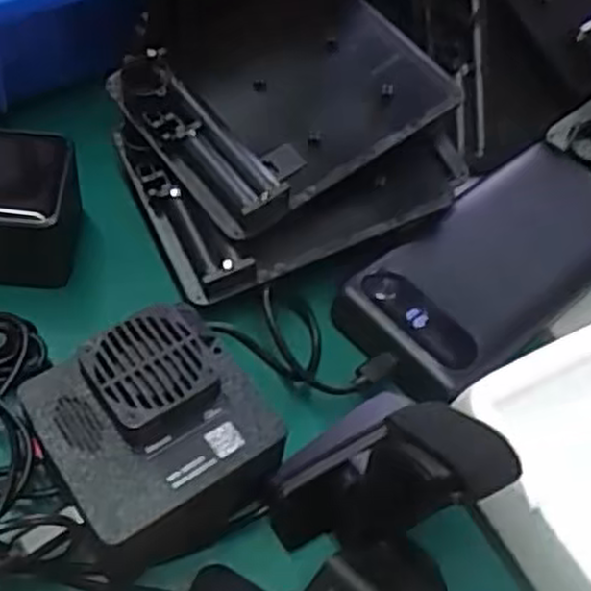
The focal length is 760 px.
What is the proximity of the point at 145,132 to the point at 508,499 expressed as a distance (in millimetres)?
214

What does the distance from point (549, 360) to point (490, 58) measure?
0.184 m

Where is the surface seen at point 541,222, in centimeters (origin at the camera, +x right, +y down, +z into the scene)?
(11.7, -3.5, 38.1)

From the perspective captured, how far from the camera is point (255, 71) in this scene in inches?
14.36

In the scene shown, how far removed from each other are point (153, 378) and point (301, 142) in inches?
5.52

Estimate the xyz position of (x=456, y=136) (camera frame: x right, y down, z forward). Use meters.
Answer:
(0.077, -0.076, 0.379)

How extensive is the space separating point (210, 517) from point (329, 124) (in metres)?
0.184

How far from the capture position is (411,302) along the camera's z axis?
34.0 cm

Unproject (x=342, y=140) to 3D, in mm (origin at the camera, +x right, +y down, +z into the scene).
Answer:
(21, -70, 352)

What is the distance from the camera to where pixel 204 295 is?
0.328 metres

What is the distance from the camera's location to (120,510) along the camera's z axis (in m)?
0.246

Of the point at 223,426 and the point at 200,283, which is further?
the point at 200,283

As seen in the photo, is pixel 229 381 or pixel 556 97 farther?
pixel 556 97

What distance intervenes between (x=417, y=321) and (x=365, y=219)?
0.054 meters

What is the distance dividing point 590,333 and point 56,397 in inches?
8.40

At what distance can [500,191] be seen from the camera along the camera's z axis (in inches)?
15.34

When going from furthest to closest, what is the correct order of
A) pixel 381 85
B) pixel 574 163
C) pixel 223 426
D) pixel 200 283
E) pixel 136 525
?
pixel 574 163 > pixel 381 85 > pixel 200 283 > pixel 223 426 > pixel 136 525

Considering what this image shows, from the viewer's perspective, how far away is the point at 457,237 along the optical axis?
37.0 cm

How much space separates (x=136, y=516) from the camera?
0.805ft

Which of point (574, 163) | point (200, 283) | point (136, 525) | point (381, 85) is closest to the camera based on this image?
point (136, 525)

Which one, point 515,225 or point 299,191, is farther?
point 515,225

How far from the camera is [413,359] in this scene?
325mm

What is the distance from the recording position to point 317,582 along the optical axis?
26.9 cm
